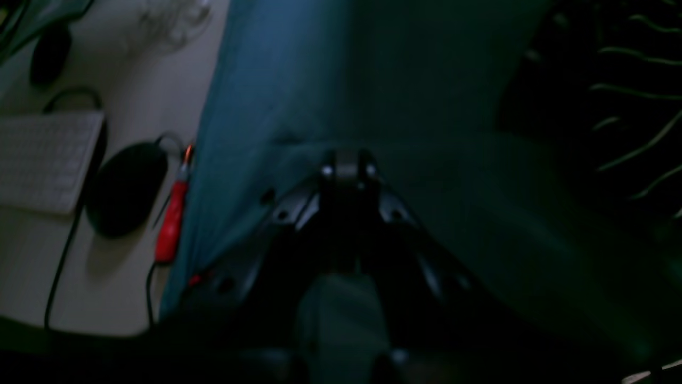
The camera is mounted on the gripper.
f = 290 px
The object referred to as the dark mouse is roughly 109 mm long.
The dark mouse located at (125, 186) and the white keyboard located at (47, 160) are 155 mm apart.
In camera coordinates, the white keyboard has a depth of 357 mm.
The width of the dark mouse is 66 mm.
